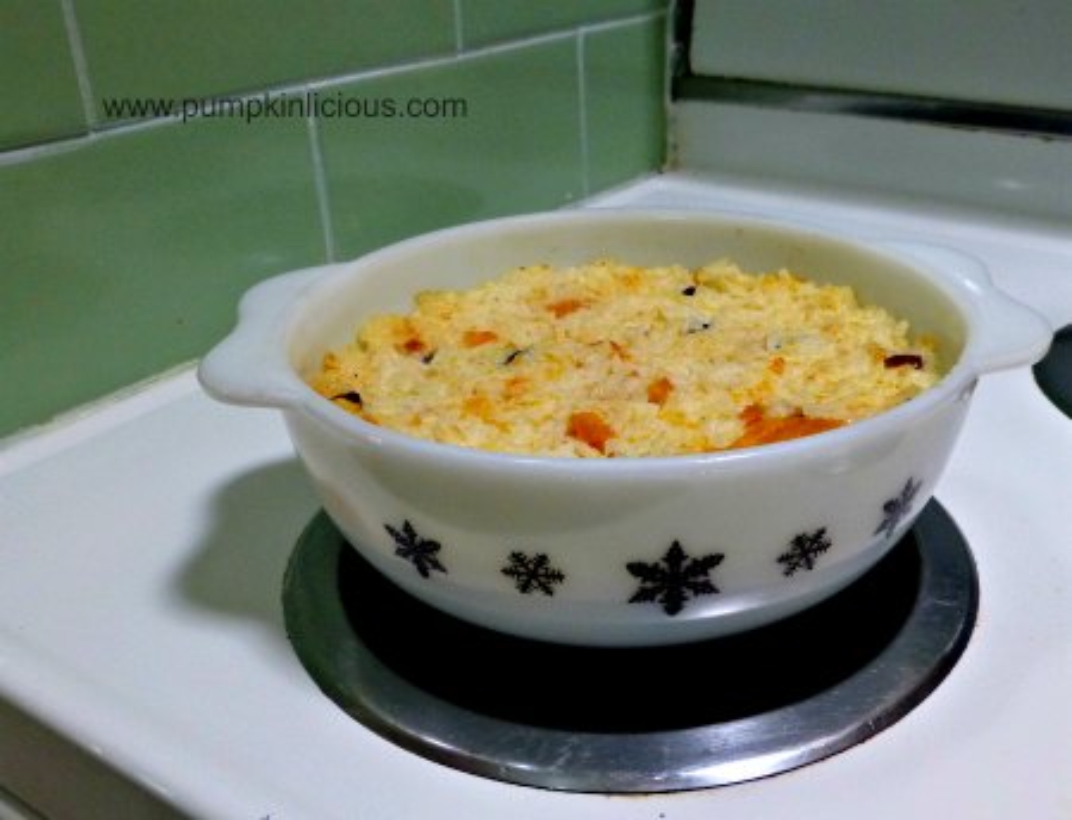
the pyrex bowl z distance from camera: 48.6 centimetres
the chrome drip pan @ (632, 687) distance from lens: 53.4 centimetres
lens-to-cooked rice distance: 62.8 centimetres
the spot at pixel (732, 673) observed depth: 53.7 centimetres
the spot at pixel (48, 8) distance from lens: 66.0 centimetres
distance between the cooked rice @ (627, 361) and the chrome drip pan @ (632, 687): 14.1 centimetres
